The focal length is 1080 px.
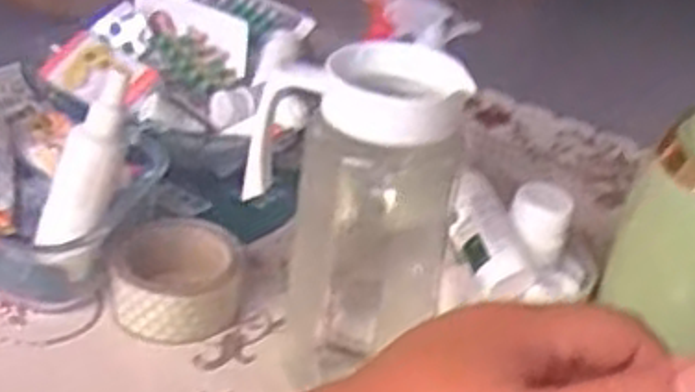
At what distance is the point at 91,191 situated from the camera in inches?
26.33

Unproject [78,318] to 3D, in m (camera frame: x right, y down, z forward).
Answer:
(-0.176, 0.080, 0.688)

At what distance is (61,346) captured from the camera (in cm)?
67.2

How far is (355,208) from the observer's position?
2.019 ft

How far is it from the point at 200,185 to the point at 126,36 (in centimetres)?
15.4

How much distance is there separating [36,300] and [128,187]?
0.098 m

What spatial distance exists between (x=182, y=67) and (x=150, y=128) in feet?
0.298

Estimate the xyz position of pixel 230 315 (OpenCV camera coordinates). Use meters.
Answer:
(-0.077, 0.078, 0.692)

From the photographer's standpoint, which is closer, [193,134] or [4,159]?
[4,159]

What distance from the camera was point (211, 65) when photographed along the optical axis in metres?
0.854

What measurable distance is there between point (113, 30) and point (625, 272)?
47.2 cm

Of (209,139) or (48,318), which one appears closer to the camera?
(48,318)

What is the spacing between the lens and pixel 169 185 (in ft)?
2.683

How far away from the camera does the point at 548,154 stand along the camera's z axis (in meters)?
0.942

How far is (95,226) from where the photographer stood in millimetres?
666

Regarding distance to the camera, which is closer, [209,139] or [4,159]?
[4,159]

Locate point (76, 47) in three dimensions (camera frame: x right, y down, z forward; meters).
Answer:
(-0.210, -0.115, 0.829)

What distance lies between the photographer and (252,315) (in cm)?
70.8

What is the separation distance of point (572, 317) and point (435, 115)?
0.698 ft

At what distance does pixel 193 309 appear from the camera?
674mm

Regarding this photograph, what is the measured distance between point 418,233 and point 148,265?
21.9cm
